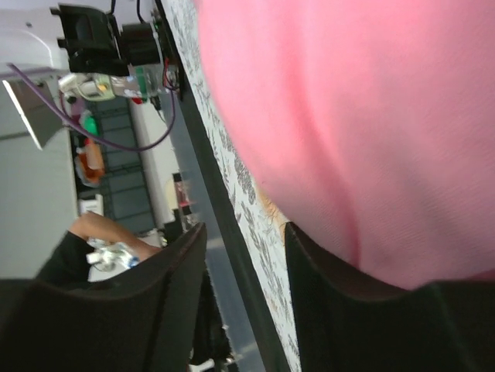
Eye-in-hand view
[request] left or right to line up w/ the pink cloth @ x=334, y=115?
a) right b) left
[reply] a) right
